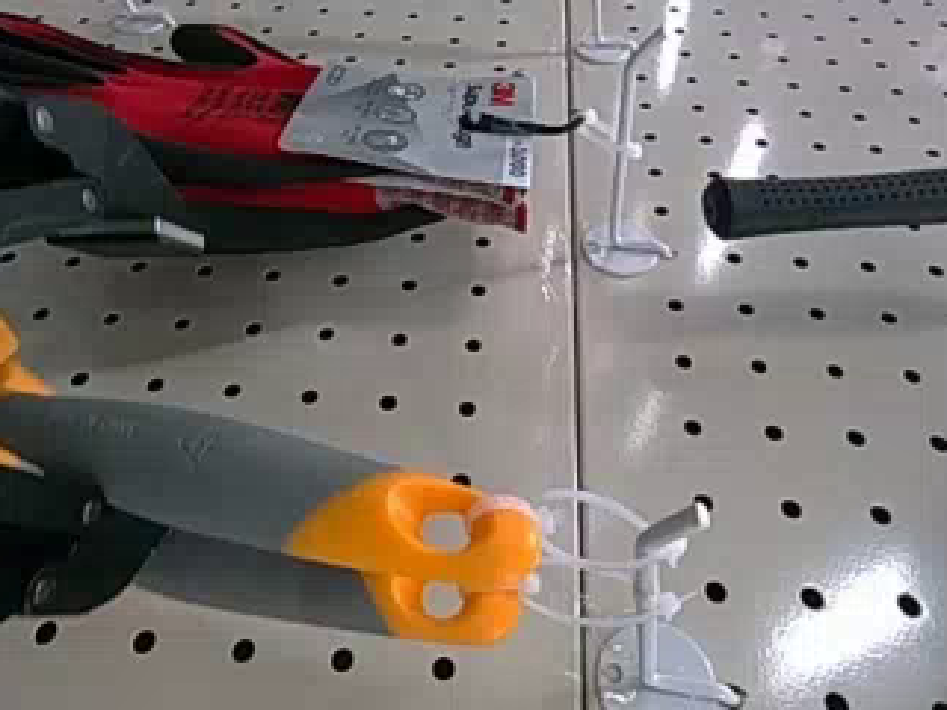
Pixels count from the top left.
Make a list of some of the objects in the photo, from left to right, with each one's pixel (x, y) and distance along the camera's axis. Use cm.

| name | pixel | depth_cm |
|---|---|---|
| white metal hook | [596, 48] | 38.5 |
| white metal hook | [617, 247] | 27.7 |

